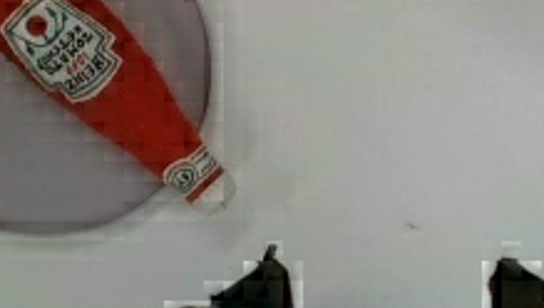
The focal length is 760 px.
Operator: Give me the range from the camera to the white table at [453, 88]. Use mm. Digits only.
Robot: 549
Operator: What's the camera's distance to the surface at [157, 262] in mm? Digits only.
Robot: 536
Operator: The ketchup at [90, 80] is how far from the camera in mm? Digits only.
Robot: 495
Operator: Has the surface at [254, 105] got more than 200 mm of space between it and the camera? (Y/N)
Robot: Y
